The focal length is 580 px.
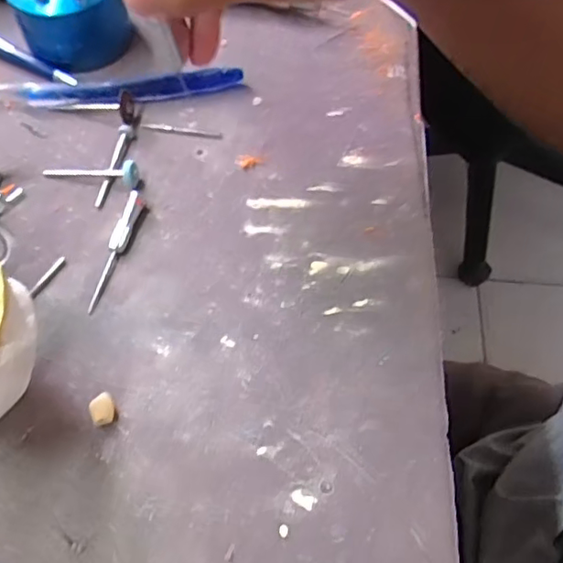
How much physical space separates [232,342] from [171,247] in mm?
55

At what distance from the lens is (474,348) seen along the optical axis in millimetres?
1160

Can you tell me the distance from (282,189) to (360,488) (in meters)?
0.142

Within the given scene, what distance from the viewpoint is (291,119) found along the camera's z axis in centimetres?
30.8

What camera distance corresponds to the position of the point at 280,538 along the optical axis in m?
0.210

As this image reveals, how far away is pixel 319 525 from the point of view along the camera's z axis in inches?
8.39

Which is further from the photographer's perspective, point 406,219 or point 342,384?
point 406,219

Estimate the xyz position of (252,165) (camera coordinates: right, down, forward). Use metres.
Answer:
(-0.015, -0.058, 0.289)

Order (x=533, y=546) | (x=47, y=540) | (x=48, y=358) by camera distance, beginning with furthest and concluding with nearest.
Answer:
(x=533, y=546) > (x=48, y=358) > (x=47, y=540)

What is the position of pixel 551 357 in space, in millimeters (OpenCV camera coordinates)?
(536, 151, 1176)

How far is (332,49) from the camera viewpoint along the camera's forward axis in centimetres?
32.9

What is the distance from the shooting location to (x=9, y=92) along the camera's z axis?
298 mm

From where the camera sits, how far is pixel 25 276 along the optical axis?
10.01 inches

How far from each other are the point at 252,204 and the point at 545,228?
1028 mm

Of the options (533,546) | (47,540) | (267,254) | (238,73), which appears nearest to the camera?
(47,540)

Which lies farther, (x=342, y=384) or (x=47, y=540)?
(x=342, y=384)

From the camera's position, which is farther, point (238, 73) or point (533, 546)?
point (533, 546)

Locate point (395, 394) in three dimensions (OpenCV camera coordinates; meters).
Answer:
(0.046, 0.046, 0.240)

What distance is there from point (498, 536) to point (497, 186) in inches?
33.22

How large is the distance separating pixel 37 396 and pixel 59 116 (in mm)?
149

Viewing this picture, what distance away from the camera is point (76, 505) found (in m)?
0.212

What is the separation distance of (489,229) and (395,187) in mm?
937

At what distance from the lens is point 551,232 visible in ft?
3.805
